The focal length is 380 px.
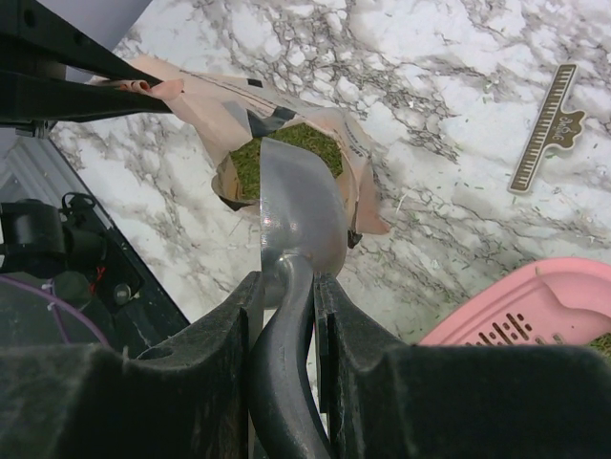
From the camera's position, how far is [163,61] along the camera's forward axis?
0.277 m

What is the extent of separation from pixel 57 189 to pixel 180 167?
24.3 cm

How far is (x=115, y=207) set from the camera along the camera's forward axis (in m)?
0.572

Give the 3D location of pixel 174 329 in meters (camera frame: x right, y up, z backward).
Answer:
(-0.181, -0.133, -0.509)

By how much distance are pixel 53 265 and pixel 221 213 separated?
21.7 cm

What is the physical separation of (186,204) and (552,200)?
44.9cm

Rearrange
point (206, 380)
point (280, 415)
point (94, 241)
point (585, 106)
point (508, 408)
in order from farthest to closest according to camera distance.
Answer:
point (94, 241)
point (585, 106)
point (280, 415)
point (206, 380)
point (508, 408)

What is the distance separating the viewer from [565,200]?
1.258 feet

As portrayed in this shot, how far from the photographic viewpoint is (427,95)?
1.459ft

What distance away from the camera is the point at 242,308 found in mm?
102

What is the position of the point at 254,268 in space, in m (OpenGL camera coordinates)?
(-0.068, -0.047, -0.484)

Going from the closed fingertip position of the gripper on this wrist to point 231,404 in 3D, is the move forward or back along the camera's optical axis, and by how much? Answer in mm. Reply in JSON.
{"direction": "back", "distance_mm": 71}

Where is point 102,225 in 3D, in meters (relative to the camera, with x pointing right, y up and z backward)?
(-0.314, 0.009, -0.573)

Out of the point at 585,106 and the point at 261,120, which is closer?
the point at 261,120

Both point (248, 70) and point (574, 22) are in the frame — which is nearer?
point (574, 22)

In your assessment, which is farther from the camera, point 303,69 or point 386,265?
point 303,69

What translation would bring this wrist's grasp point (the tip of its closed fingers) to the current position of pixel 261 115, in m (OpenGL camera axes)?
(-0.027, 0.102, -0.122)

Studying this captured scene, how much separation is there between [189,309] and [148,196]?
0.594 feet

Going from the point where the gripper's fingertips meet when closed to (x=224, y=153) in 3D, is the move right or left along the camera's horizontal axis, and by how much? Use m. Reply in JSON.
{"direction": "left", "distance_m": 0.048}

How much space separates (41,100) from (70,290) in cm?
47.2

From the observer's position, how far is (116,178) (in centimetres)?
58.0

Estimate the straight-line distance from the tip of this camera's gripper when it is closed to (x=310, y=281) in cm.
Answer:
1.5

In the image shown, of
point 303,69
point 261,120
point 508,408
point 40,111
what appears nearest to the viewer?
point 508,408

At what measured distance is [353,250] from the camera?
447 millimetres

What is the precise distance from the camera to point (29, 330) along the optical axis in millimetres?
591

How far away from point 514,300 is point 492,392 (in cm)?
31.1

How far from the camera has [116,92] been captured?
231mm
